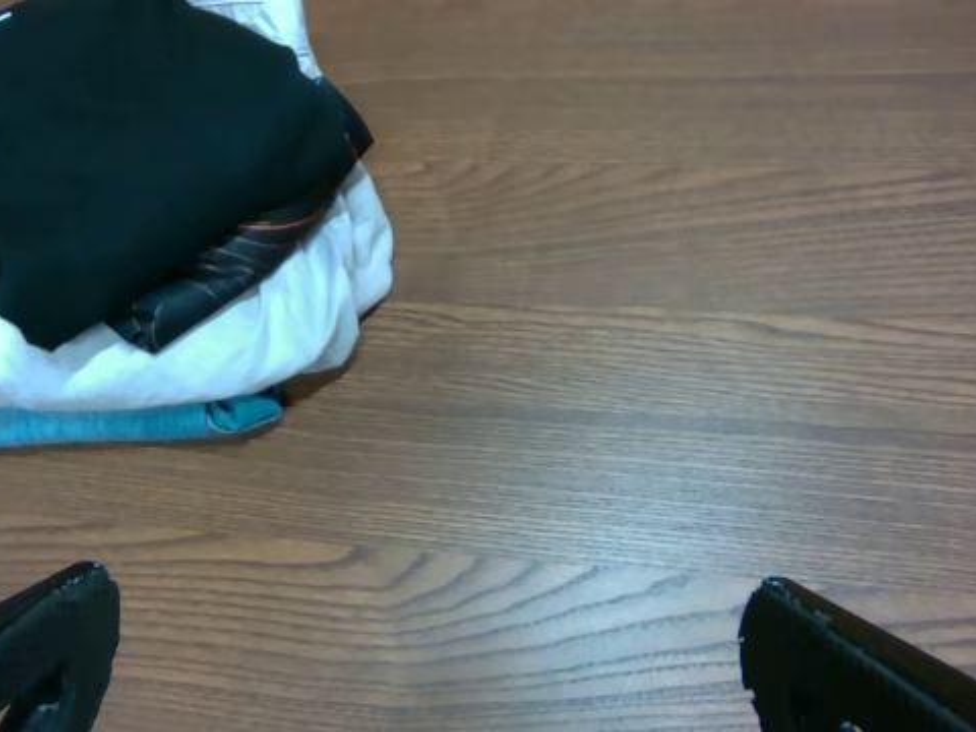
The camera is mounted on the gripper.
How much does the wrist need to advance for the fingertips to be even with the dark fabric seen at column 100, row 129? (in inches) Round it. Answer: 12 inches
How far do I shift left or right to line up with the dark fabric seen at column 100, row 129? (in inches) Round it. Answer: left: 7 inches
